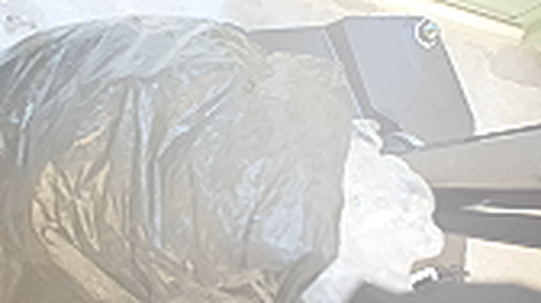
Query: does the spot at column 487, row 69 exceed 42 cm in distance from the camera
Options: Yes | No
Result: Yes
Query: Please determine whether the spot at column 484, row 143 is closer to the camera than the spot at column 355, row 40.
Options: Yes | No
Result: Yes
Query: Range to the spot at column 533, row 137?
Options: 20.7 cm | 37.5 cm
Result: 20.7 cm
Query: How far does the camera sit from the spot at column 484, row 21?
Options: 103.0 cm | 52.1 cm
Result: 103.0 cm
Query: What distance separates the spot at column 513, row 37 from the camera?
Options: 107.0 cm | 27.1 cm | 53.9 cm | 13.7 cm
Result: 107.0 cm
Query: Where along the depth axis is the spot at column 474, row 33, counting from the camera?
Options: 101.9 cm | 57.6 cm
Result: 101.9 cm
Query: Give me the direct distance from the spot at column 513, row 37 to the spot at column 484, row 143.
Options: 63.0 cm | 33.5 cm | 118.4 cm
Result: 118.4 cm
